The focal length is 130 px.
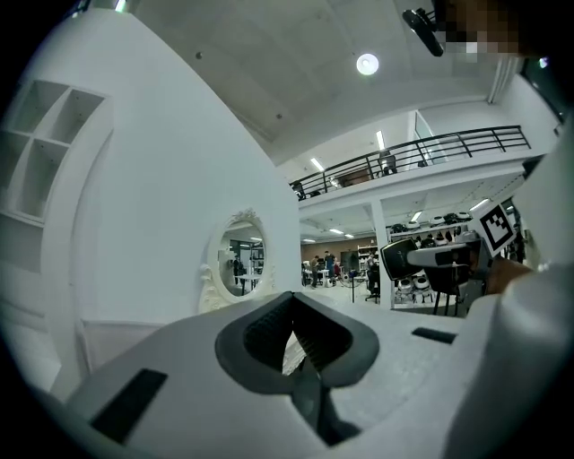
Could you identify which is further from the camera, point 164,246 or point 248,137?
point 248,137

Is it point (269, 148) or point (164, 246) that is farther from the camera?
point (269, 148)

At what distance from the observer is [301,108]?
144.69 inches

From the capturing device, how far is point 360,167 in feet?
11.43

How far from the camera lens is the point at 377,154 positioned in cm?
335.2

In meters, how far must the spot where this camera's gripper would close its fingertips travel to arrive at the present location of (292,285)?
1.46

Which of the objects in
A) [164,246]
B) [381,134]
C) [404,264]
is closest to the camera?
[404,264]

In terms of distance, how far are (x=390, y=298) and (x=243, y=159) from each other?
3.56 m

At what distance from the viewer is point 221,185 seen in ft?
3.13

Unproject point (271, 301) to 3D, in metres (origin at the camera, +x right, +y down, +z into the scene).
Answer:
(-0.012, 0.055, 0.091)

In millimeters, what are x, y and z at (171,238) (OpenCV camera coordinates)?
(-673, 69, 641)

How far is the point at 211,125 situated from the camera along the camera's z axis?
0.91 meters

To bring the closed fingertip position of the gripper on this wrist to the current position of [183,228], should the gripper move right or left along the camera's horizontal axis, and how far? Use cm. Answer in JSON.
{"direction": "left", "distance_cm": 64.5}

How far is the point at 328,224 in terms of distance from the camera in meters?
5.72

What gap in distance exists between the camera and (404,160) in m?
3.04

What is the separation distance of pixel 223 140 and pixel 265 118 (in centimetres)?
439.2

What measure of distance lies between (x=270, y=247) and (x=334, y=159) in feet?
17.93

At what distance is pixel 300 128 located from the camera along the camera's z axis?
4286mm

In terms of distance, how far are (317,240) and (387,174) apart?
4.65 m

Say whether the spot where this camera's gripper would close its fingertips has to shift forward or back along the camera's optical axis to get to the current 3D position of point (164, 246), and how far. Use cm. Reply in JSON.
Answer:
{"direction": "forward", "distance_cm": 49.1}

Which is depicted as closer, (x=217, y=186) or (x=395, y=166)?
(x=217, y=186)

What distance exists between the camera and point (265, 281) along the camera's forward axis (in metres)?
1.09

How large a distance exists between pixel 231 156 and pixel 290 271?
128.6 centimetres

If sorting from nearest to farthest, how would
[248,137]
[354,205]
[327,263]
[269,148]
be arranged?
[248,137] → [354,205] → [269,148] → [327,263]

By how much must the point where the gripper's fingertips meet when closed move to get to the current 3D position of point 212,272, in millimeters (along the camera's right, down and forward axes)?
(-466, 219, 622)

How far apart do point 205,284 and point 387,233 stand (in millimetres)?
3433

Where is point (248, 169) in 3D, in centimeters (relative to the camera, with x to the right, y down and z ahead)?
(-37.5, -54.8, 121.0)
